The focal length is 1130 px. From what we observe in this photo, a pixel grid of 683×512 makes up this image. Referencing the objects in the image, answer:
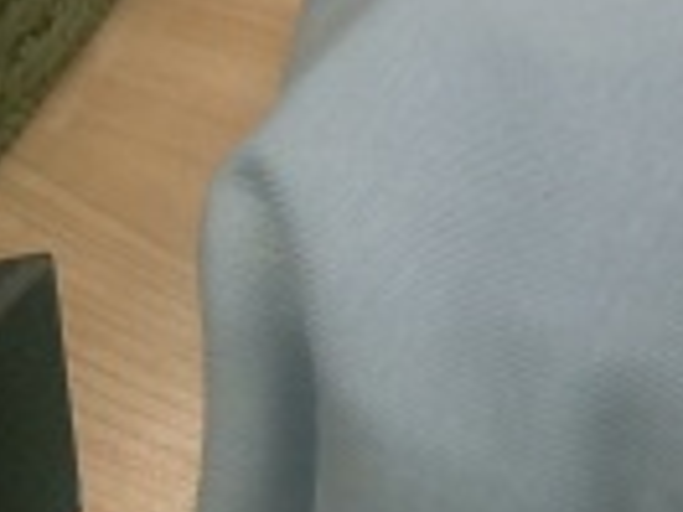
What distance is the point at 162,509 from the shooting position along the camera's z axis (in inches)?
7.30

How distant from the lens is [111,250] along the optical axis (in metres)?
0.208

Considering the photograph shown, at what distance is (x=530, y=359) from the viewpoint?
0.314ft

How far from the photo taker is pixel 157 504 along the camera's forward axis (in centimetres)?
18.6

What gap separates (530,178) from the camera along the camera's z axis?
0.336ft

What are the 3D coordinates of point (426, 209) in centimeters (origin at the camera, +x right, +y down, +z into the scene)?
(0.8, -0.4, 10.3)

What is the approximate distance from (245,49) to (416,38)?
11.6 centimetres

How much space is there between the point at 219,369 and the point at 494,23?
0.045 meters

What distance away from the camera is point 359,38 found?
117 millimetres

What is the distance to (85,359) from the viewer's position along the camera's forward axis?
0.651 feet

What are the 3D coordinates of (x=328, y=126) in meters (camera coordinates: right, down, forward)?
(-0.001, -0.013, 0.111)

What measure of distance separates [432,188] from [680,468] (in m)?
0.034

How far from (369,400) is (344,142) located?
0.026m

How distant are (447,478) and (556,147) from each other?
3.2cm

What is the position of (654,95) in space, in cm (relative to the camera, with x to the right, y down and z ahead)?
(3.0, -1.5, 10.4)

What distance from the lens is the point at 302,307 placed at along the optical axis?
0.353ft

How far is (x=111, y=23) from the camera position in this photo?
23.1cm
